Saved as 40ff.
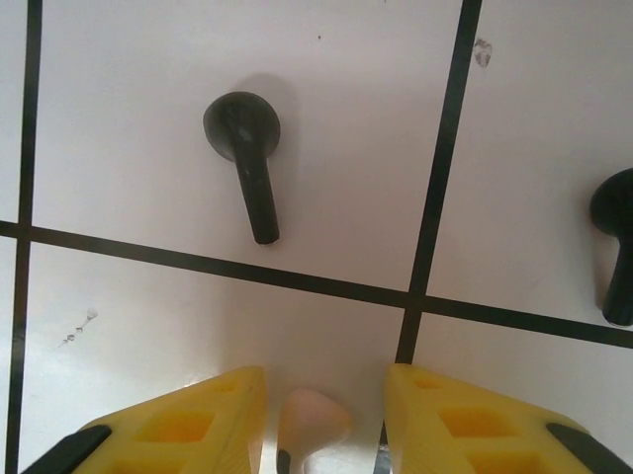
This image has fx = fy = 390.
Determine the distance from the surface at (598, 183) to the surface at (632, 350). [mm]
38
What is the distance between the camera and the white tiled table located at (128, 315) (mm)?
99
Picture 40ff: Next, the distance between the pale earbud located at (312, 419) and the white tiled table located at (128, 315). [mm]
53
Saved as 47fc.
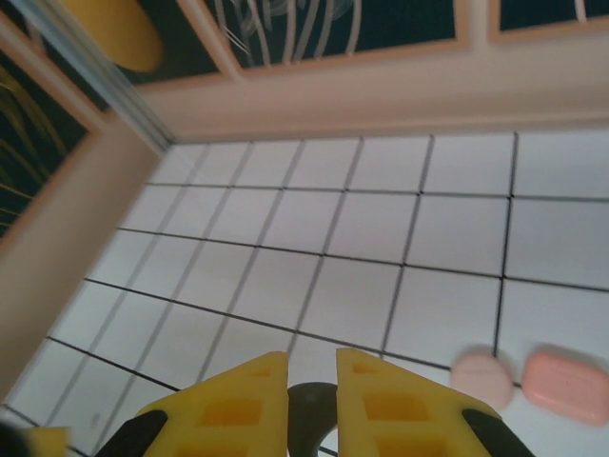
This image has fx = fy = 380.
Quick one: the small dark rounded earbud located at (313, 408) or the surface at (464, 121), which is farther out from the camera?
surface at (464, 121)
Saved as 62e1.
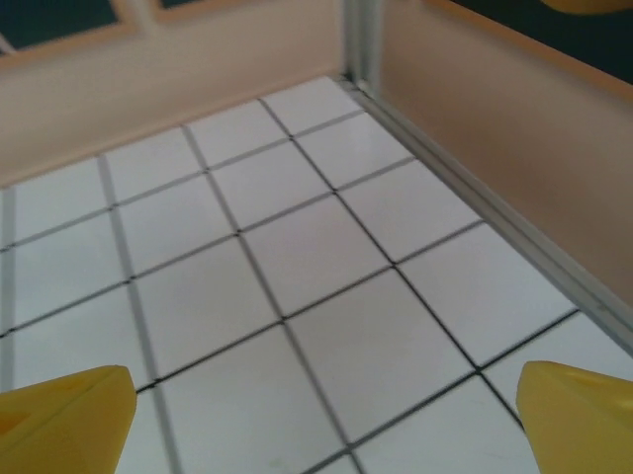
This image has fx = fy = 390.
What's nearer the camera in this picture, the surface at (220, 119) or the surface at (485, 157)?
surface at (485, 157)
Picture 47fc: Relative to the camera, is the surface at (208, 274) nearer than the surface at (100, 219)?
yes
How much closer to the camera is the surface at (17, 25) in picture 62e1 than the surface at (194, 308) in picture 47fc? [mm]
131
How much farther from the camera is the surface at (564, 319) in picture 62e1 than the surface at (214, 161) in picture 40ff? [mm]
185
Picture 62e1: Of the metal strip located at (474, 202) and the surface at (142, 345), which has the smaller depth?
surface at (142, 345)
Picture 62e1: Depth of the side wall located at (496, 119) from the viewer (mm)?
372
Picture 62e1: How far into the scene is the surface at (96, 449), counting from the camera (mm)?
79
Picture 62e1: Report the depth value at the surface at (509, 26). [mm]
327
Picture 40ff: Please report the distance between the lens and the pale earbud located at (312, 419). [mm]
89
